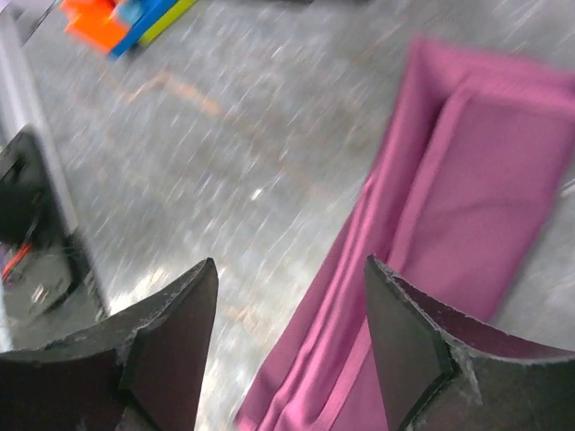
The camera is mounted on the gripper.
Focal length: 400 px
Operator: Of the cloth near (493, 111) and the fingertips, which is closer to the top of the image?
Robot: The cloth near (493, 111).
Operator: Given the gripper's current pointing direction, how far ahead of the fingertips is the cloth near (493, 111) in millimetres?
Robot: Around 72 mm.
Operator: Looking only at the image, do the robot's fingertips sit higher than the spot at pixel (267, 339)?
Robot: Yes.
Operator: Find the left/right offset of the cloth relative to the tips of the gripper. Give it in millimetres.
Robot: Right 92 mm.
